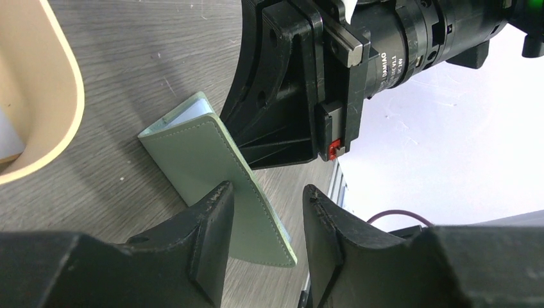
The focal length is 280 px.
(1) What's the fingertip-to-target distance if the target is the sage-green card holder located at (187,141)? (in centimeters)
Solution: 4.9 centimetres
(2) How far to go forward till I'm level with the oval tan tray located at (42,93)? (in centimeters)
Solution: 0.8 centimetres
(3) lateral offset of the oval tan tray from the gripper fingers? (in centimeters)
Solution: 9.0 centimetres to the left
